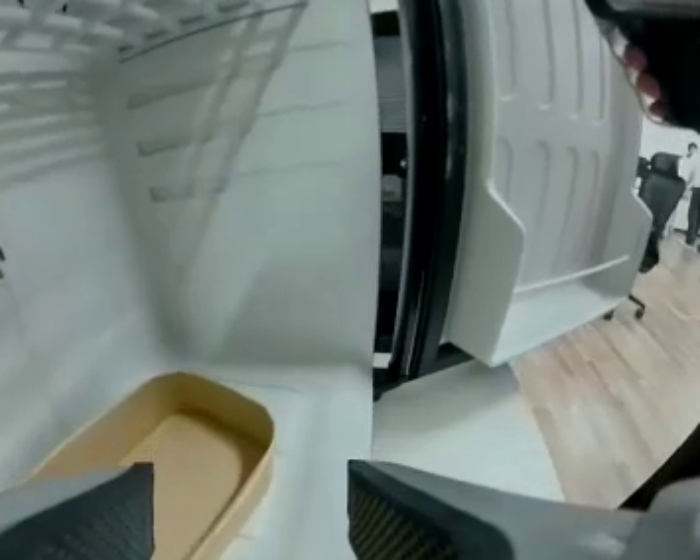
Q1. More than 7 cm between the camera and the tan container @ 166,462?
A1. yes

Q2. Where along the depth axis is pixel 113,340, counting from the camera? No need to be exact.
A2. Pixel 113,340 sits about 19 cm away.

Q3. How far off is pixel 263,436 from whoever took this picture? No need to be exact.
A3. Approximately 17 cm.

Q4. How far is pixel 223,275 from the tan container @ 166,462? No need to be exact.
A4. It comes to 16 cm.

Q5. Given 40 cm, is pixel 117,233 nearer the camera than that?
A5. yes

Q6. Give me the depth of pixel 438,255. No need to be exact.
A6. About 24 cm.

